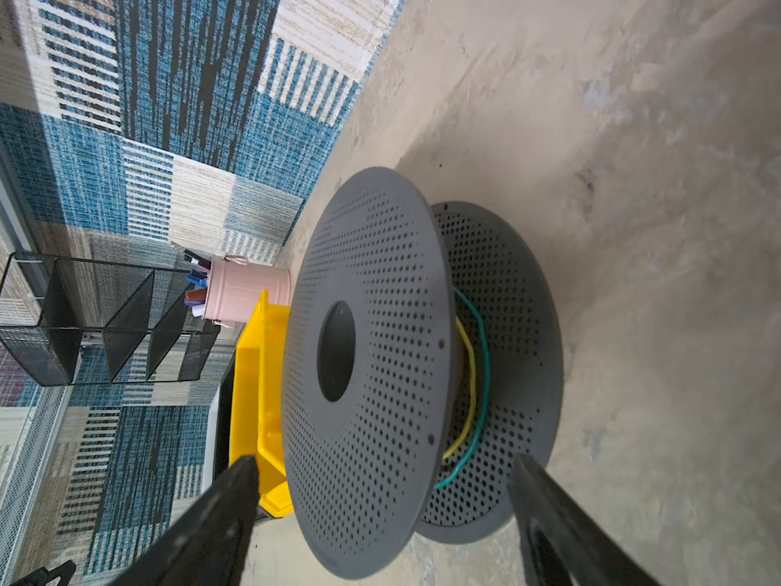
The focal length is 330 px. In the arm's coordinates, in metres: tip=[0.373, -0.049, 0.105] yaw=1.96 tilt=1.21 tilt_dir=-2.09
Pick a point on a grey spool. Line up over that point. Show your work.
Grey spool: pixel (392, 303)
Spot straight below the gripper: (564, 458)
Offset right in the image: about -0.026 m
Offset up in the image: about 0.060 m
Image right, in the arm's axes = (cos(yaw), sin(yaw)) = (cos(1.96), sin(1.96)) = (-0.379, 0.925)
Image up, in the arm's axes = (-sin(yaw), cos(yaw)) = (-0.925, -0.379)
Move = offset right * image right + offset up * image up = -0.026 * (-0.379, 0.925) + 0.060 * (-0.925, -0.379) = (-0.046, -0.047) m
New position = tip + move = (0.373, -0.049) + (-0.046, -0.047) = (0.327, -0.096) m
Distance to move = sqrt((-0.046)^2 + (-0.047)^2) = 0.066 m
Lined up before the move (within 0.02 m)? 0.066 >= 0.02, so no
